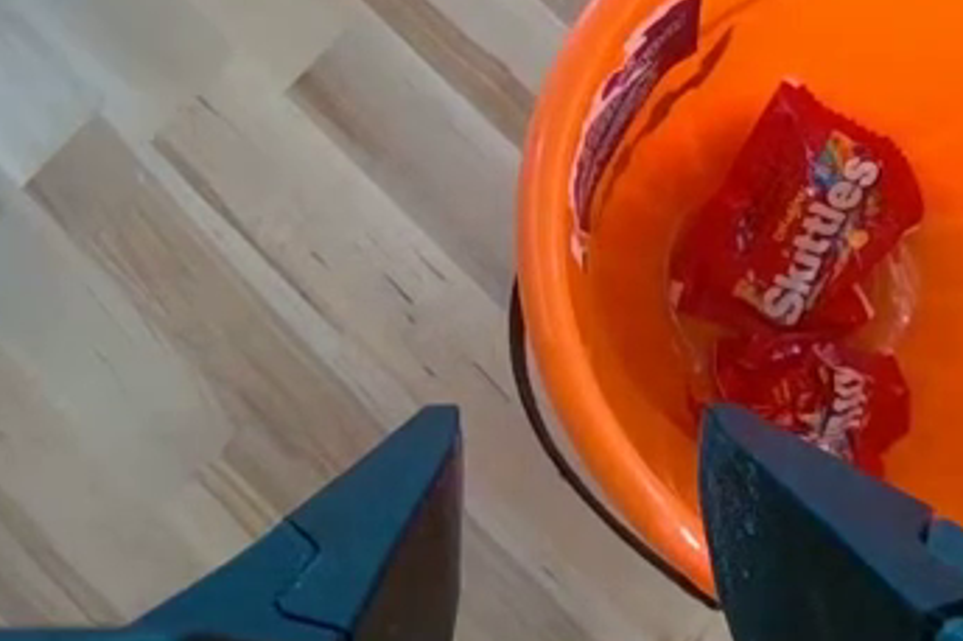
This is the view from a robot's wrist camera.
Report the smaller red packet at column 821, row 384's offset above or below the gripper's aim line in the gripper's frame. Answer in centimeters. down by 7.3
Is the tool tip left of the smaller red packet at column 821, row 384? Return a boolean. True
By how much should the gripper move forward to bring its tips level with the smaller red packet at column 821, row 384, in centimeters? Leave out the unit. 15.9
